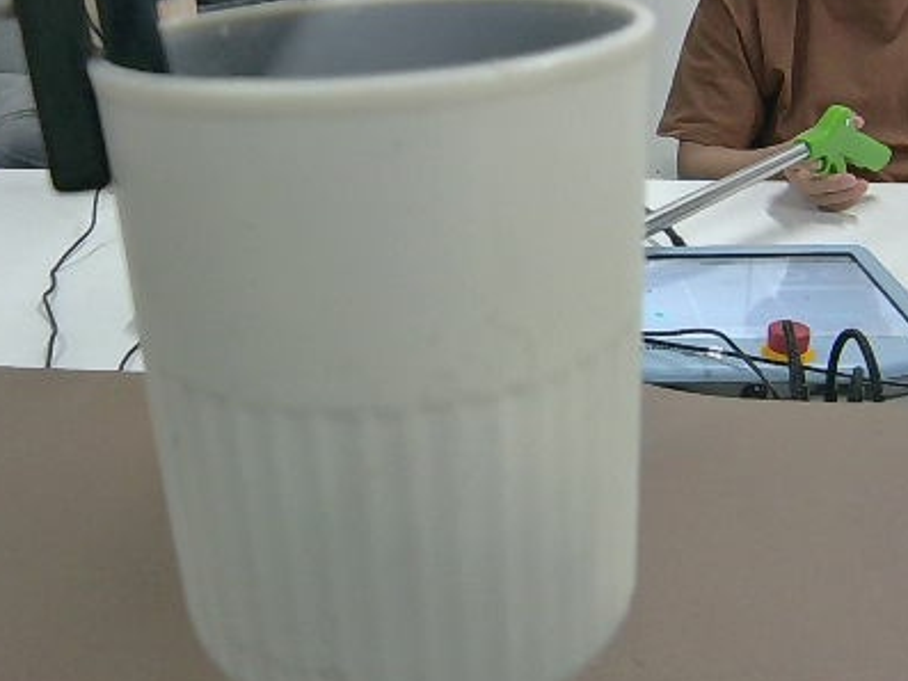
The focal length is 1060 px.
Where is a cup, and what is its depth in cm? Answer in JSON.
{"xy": [378, 190], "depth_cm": 10.9}
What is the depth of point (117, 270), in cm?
100.8
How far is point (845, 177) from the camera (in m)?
1.081
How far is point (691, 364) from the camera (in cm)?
73.6
